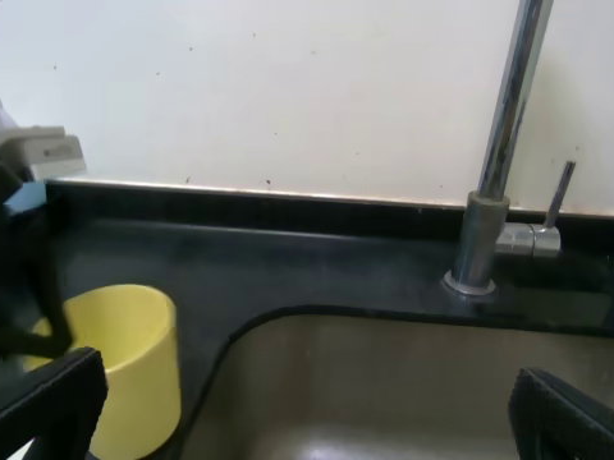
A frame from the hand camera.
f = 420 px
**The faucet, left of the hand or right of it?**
right

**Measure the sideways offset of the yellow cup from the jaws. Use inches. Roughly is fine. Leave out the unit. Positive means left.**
5

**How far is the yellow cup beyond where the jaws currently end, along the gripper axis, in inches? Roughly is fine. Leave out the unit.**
5

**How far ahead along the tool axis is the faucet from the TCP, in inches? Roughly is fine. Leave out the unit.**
10

